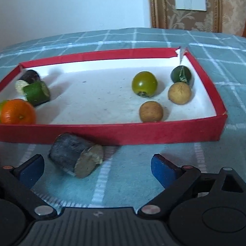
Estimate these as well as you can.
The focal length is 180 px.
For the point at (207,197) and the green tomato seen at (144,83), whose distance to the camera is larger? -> The green tomato seen at (144,83) is the more distant one.
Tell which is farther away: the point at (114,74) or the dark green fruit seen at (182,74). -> That would be the point at (114,74).
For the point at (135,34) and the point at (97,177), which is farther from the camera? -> The point at (135,34).
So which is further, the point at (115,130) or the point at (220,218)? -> The farther one is the point at (115,130).
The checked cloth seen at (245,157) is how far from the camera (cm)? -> Looks like 15.7 centimetres.
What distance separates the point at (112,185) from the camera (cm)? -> About 15.0 centimetres from the camera.
